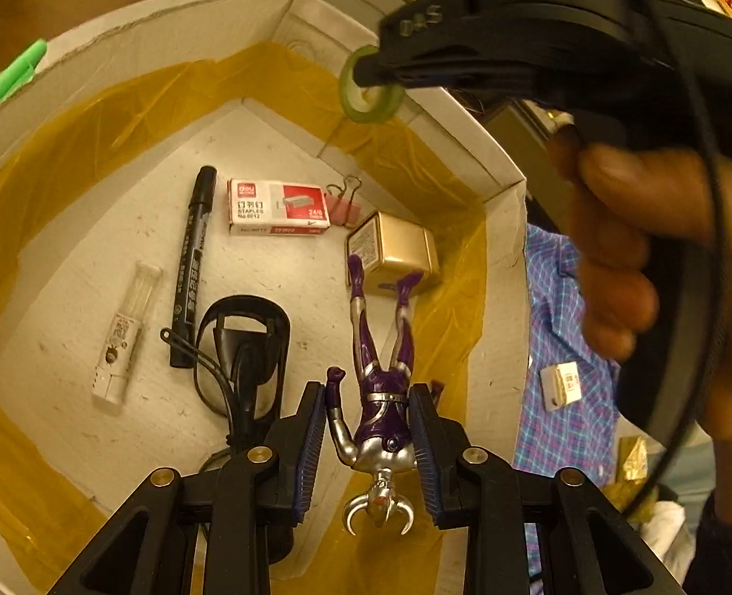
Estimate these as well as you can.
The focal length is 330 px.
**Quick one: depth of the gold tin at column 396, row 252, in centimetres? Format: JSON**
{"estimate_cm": 21.3}

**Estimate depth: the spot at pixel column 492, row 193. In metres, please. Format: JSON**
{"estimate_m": 0.234}

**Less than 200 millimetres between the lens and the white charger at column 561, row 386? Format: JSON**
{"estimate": false}

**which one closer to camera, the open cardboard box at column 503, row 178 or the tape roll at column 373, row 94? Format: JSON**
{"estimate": "tape roll"}

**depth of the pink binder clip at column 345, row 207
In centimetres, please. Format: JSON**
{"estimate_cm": 24.7}

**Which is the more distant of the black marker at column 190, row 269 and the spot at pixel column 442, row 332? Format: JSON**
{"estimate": "spot at pixel column 442, row 332"}

